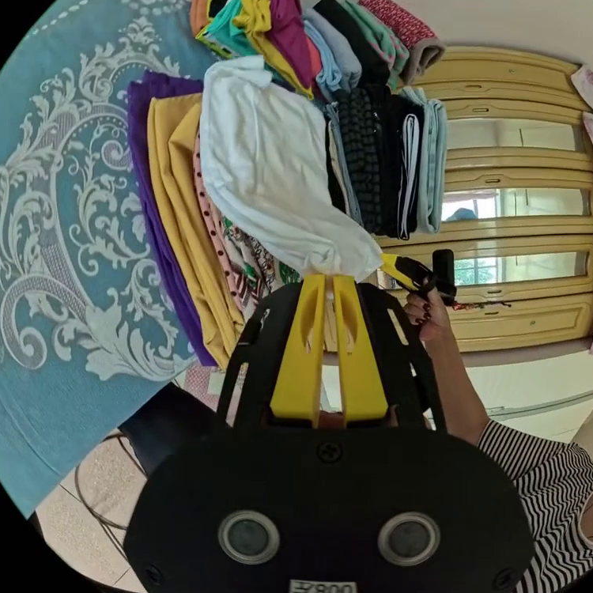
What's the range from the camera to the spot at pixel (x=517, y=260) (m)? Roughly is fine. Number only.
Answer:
1.10
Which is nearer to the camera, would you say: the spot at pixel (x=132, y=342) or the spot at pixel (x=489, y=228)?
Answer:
spot at pixel (x=132, y=342)
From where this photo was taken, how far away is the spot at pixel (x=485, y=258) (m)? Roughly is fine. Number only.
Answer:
1.23
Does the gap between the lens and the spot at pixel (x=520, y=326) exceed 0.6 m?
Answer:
Yep.
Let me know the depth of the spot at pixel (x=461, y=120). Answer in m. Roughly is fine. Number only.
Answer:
0.90
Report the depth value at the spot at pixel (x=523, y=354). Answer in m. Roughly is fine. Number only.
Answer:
1.24
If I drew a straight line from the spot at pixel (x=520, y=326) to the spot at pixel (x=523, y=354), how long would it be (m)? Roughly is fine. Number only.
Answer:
0.28
